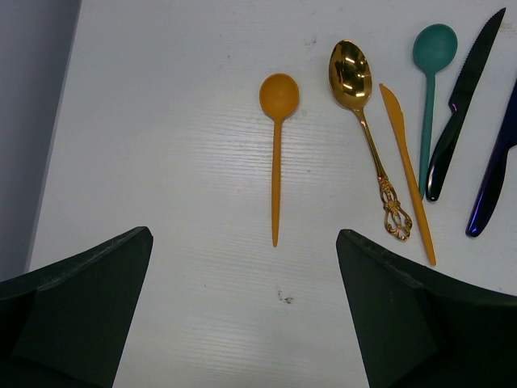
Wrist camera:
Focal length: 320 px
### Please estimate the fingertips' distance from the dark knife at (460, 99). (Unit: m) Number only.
0.289

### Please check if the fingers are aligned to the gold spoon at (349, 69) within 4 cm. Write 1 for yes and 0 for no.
0

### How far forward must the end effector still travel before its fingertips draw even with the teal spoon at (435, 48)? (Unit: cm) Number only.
23.3

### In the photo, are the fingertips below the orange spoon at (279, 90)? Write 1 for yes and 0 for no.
1

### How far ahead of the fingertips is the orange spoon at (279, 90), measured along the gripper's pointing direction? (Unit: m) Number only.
0.210

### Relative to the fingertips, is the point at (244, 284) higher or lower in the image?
lower

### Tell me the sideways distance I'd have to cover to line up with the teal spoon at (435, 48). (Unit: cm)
right: 18.3

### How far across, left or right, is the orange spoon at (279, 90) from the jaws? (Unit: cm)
right: 2.9

